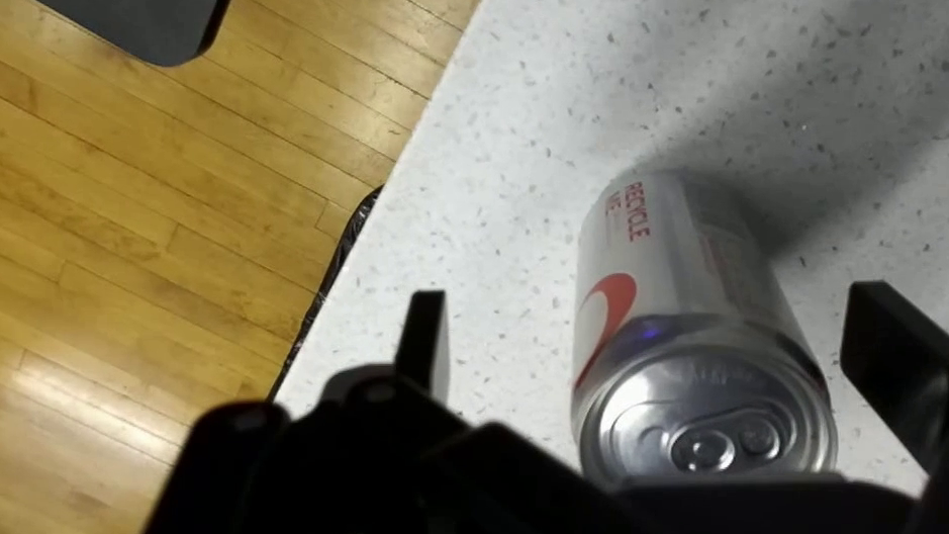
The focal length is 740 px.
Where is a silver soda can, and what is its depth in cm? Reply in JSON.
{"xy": [700, 393], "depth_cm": 15.3}
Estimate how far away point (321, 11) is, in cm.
110.7
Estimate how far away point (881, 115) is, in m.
0.229
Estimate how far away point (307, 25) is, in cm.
111.7
